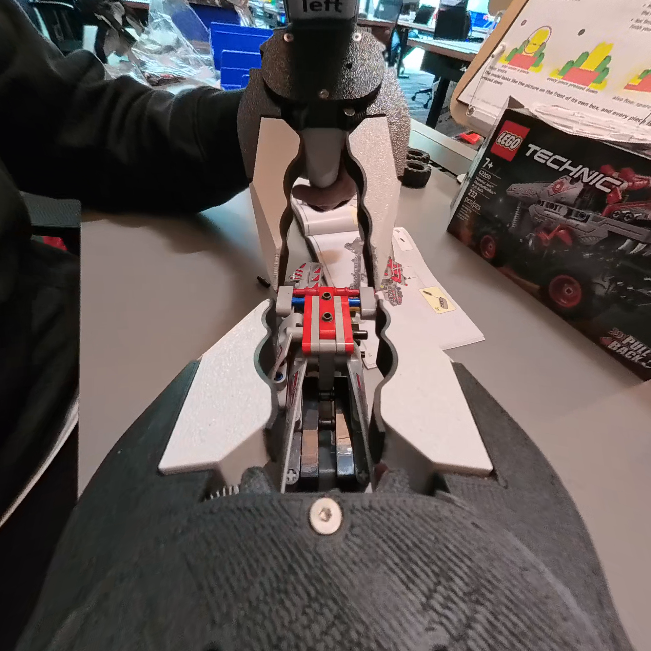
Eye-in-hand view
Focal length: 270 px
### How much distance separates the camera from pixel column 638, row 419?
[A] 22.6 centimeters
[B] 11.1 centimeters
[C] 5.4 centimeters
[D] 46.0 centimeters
A

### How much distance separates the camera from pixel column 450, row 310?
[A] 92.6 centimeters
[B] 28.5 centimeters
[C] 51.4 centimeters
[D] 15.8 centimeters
B

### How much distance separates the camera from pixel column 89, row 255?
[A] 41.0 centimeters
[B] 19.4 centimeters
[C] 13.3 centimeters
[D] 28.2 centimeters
D

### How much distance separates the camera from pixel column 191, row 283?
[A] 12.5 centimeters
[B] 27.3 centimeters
B

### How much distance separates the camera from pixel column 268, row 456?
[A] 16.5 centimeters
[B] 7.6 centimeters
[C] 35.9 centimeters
B

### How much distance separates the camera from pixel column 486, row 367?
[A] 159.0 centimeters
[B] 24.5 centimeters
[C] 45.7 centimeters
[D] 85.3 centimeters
B

